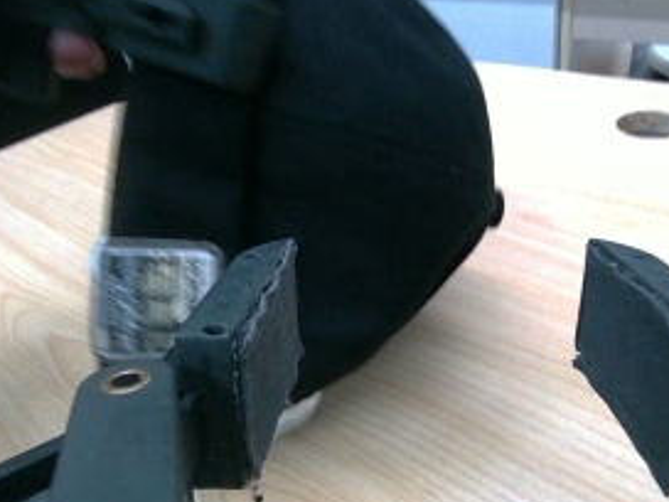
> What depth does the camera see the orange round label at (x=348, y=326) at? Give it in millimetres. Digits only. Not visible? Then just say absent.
absent
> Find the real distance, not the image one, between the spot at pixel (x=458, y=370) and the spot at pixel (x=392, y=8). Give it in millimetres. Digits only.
154
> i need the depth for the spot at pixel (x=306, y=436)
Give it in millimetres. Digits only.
229
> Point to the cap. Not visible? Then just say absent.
(x=365, y=156)
